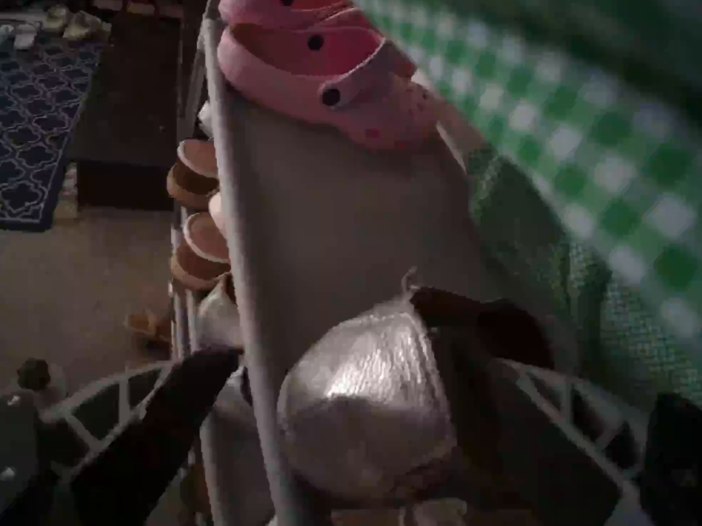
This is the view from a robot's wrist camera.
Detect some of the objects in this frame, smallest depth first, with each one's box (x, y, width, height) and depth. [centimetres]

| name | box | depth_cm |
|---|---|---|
| pink clog | [218, 24, 219, 126] | 27.4 |
| metallic silver shoe | [194, 272, 50, 77] | 29.5 |
| brown slipper | [183, 213, 47, 50] | 30.2 |
| brown slipper | [170, 242, 60, 49] | 31.9 |
| brown slipper | [177, 139, 41, 40] | 36.5 |
| brown slipper | [167, 161, 51, 49] | 37.8 |
| tan sandal | [124, 310, 47, 34] | 75.6 |

